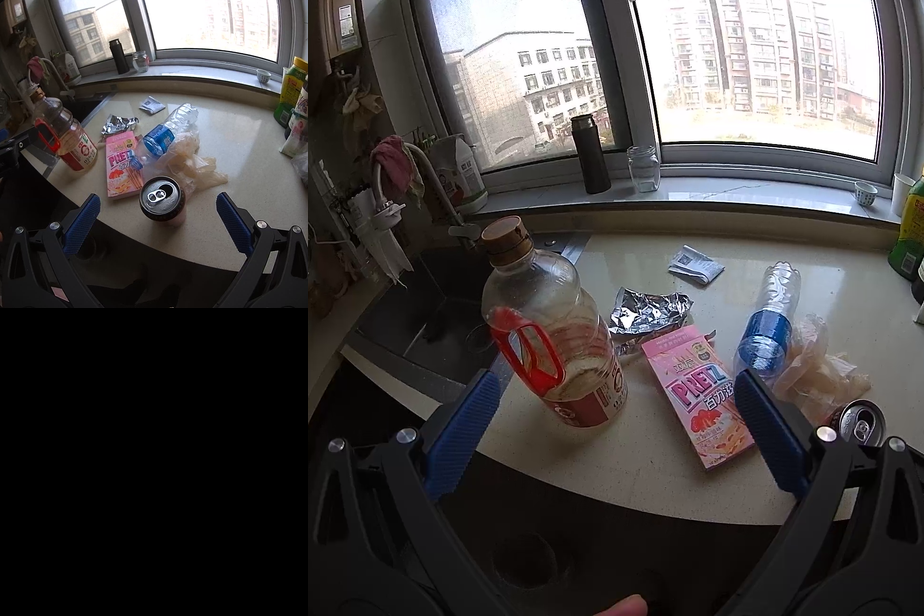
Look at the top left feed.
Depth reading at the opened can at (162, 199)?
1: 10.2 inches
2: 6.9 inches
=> 2
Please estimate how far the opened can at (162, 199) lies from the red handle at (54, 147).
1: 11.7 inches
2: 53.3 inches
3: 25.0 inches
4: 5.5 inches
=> 1
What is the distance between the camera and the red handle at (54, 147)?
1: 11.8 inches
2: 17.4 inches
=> 1
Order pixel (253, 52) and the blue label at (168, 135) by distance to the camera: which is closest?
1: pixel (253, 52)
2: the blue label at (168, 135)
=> 2
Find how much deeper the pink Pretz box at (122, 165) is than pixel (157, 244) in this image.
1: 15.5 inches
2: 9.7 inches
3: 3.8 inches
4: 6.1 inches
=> 3
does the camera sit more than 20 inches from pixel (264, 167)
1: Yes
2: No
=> 2
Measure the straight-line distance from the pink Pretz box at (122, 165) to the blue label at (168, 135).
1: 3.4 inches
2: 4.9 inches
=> 2
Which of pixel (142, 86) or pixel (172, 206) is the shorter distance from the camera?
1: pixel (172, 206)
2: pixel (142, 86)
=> 1
